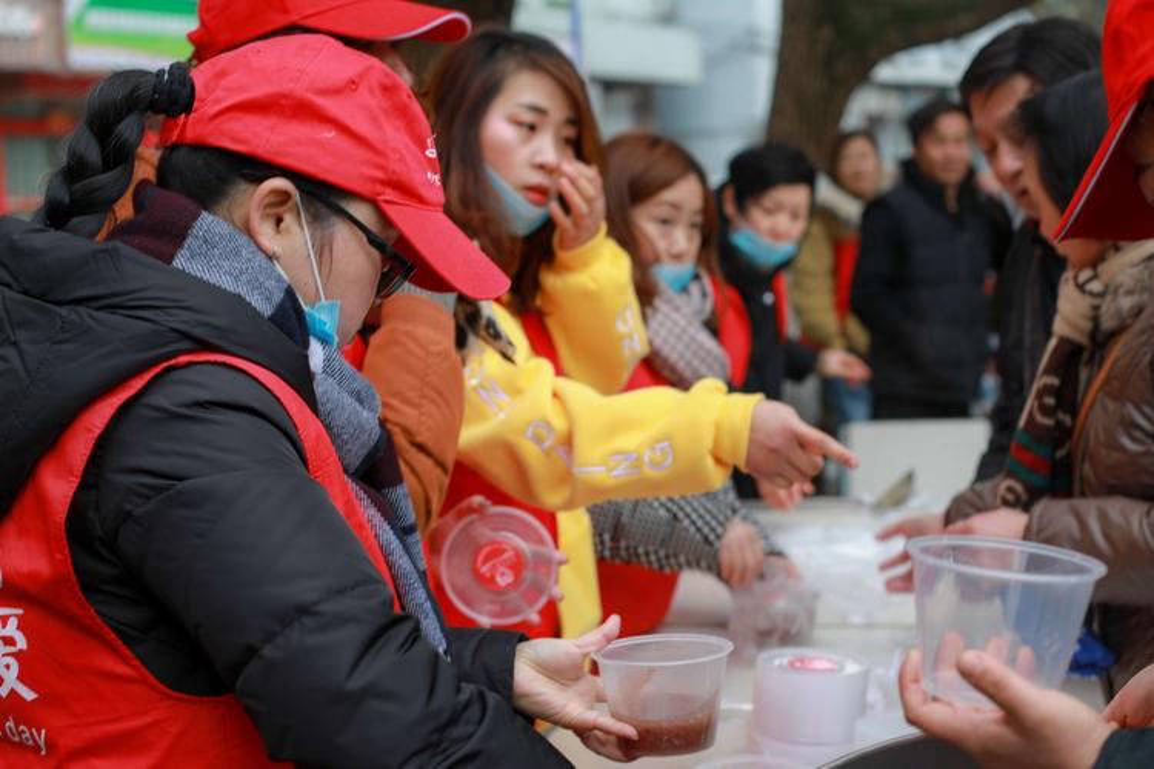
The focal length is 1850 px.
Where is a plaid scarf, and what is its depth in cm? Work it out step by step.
Pixel: (328, 368)
Edge pixels: (148, 183), (448, 649)
Apparent span = √((448 - 148)² + (649 - 183)²) = 554 px
Actual span ≈ 40.4 cm
Distance = focal length · actual span / apparent span = 1850 · 40.4 / 554 = 134.9 cm
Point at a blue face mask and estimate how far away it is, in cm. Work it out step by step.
Pixel: (323, 308)
Edge pixels: (299, 194), (328, 343)
Apparent span = √((328 - 299)² + (343 - 194)²) = 152 px
Actual span ≈ 11.1 cm
Distance = focal length · actual span / apparent span = 1850 · 11.1 / 152 = 135.1 cm
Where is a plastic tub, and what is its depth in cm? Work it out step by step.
Pixel: (997, 608)
Edge pixels: (917, 617), (1088, 597)
Apparent span = √((1088 - 917)² + (617 - 597)²) = 172 px
Actual span ≈ 13.2 cm
Distance = focal length · actual span / apparent span = 1850 · 13.2 / 172 = 142.0 cm
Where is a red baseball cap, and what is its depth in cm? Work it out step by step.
Pixel: (339, 143)
Edge pixels: (213, 57), (508, 279)
Apparent span = √((508 - 213)² + (279 - 57)²) = 369 px
Actual span ≈ 26.4 cm
Distance = focal length · actual span / apparent span = 1850 · 26.4 / 369 = 132.4 cm
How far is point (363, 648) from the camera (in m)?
1.17
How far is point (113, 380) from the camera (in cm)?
119.3
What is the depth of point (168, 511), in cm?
116.5
